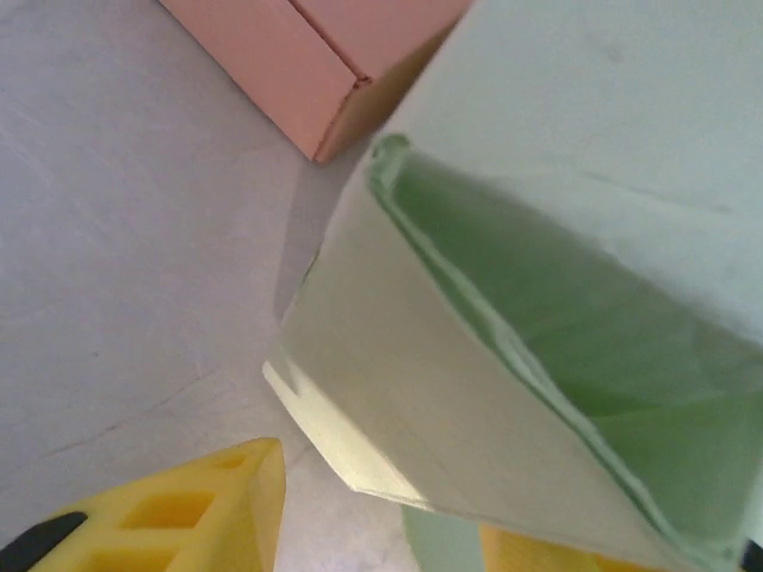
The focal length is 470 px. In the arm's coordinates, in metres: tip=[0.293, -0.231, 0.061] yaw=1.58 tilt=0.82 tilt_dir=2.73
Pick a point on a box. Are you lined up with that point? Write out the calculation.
Box: at (327, 66)
Spot straight below the gripper: (315, 452)
Error right in the picture ~ -0.013 m (as if seen from straight overhead; perspective puts the point's pixel right of the landing spot)
Error up in the picture ~ 0.090 m
Picture right, in the arm's axes = (cos(yaw), sin(yaw)) = (cos(1.58), sin(1.58)) = (-0.009, 1.000)
Picture up, in the arm's axes = (-sin(yaw), cos(yaw)) = (-1.000, -0.009)
Move = error right * picture right + error up * picture up = -0.013 * (-0.009, 1.000) + 0.090 * (-1.000, -0.009) = (-0.090, -0.014) m
Goal = tip + move = (0.293, -0.231) + (-0.090, -0.014) = (0.203, -0.245) m
Length of the move = sqrt((-0.090)**2 + (-0.014)**2) = 0.091 m
Lined up (within 0.02 m)? 0.091 >= 0.02, so no
